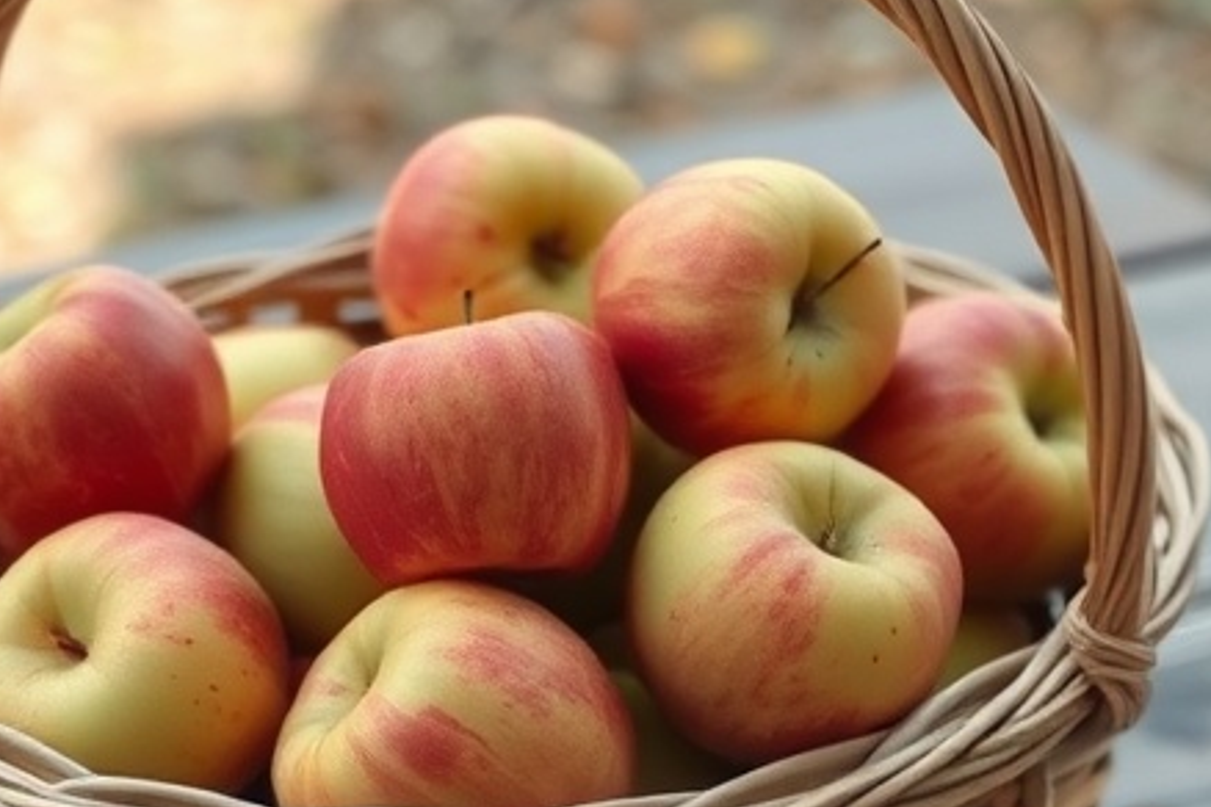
Any idea how far the apple located at (x=454, y=711) is from the pile of apples located at (x=507, y=496)?
59 mm.
Tell me the distance between the camera and the apple located at (x=454, y=711).
980 mm.
